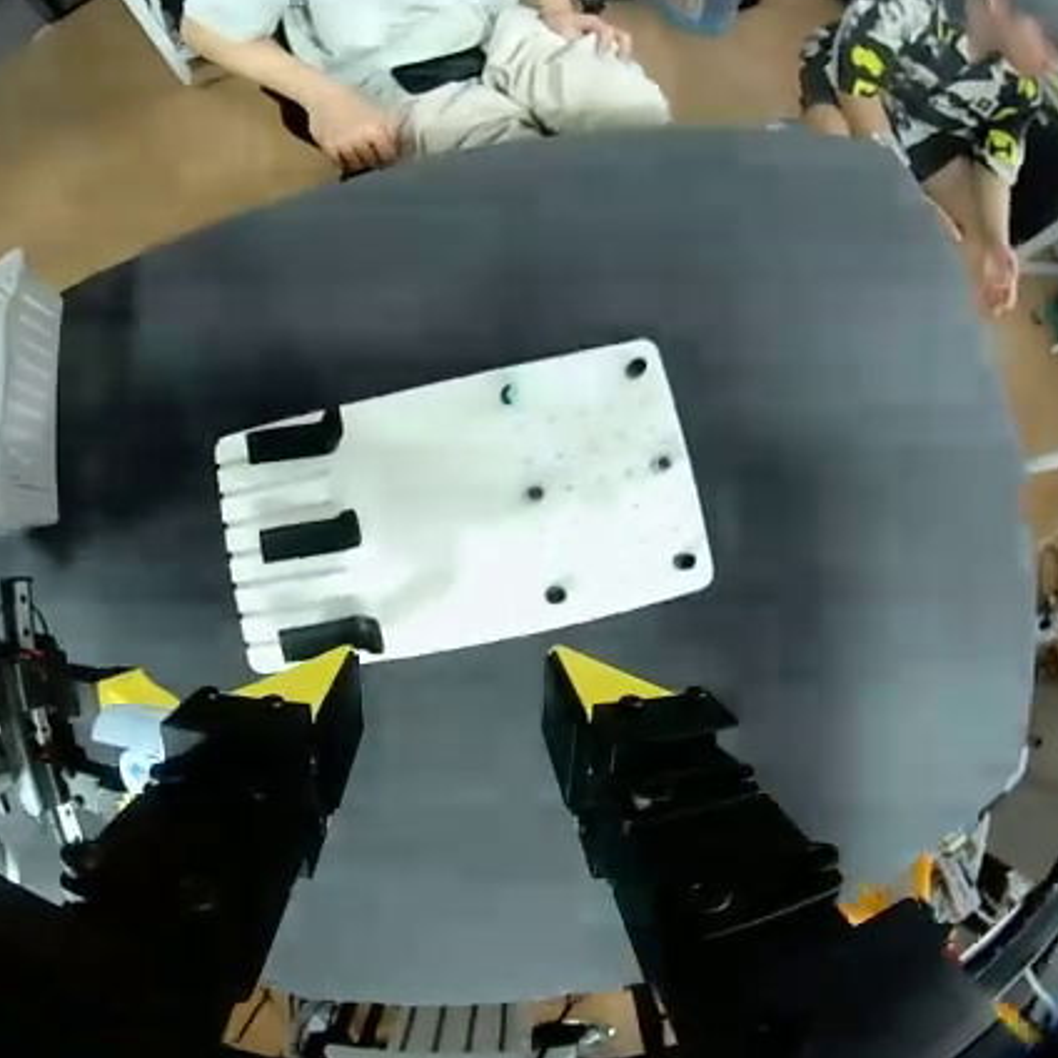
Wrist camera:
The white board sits 31.2 cm from the camera.
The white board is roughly 15.9 cm across.
